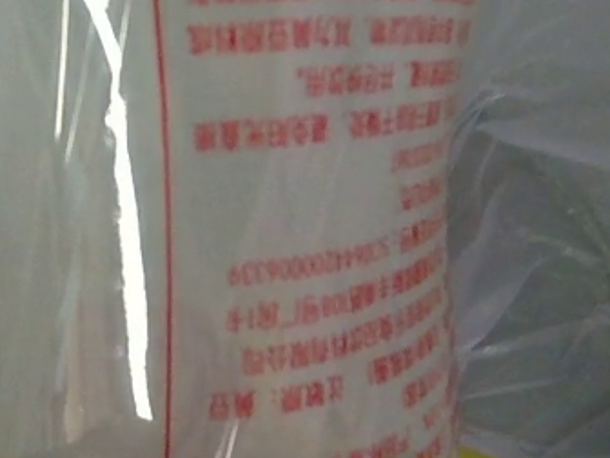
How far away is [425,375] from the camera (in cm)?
7.3

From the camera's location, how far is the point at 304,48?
0.061m

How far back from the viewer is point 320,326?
6.4 cm

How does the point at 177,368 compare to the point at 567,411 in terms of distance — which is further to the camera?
the point at 567,411

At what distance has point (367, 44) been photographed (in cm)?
6.5

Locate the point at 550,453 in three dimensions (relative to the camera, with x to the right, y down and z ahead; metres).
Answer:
(0.091, 0.084, 0.281)

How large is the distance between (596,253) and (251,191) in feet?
0.820

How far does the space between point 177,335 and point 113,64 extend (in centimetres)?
2.4

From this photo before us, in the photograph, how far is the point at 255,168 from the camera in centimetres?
6.1

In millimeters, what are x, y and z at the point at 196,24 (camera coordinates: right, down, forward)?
(-9, -17, 59)

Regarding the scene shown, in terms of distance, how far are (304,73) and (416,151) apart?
0.015 meters

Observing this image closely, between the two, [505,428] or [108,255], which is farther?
[505,428]

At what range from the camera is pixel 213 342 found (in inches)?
2.43

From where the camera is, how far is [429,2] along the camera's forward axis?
70mm

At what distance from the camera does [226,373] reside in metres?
0.062

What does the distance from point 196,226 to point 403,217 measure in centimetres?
2.1

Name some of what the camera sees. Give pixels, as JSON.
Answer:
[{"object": "clear bottle", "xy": [218, 208]}]
